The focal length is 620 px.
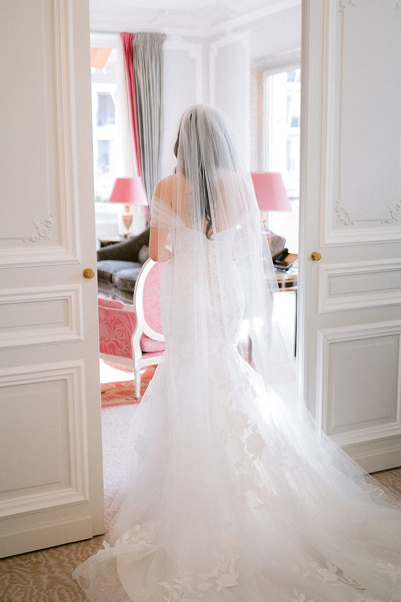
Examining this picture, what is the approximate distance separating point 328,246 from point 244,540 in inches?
55.5

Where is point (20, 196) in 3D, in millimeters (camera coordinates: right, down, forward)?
(-691, -402, 2380)

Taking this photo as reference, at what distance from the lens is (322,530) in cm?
231

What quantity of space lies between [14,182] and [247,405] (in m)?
1.24

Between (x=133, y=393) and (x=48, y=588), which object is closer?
(x=48, y=588)

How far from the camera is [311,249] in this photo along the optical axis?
9.61ft

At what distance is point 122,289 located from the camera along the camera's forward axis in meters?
5.62

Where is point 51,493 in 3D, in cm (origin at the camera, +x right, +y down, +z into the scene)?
(-61, 79, 256)

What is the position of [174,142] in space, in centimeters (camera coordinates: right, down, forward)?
(-11, -64, 251)

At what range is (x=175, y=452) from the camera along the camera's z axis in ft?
7.94

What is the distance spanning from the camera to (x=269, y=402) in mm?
2461

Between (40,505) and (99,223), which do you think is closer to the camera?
(40,505)

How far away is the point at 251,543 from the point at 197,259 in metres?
1.06

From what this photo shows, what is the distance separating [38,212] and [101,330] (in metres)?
2.23

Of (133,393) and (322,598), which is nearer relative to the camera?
(322,598)

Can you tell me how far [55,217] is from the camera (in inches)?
96.4

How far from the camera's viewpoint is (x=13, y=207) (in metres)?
2.37

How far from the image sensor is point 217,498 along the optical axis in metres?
2.32

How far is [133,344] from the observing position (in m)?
4.21

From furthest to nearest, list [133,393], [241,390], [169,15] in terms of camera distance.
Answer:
[169,15] > [133,393] > [241,390]

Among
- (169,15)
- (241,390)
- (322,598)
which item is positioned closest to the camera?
(322,598)

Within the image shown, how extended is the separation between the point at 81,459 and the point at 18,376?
44 centimetres

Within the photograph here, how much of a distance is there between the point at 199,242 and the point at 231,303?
29cm
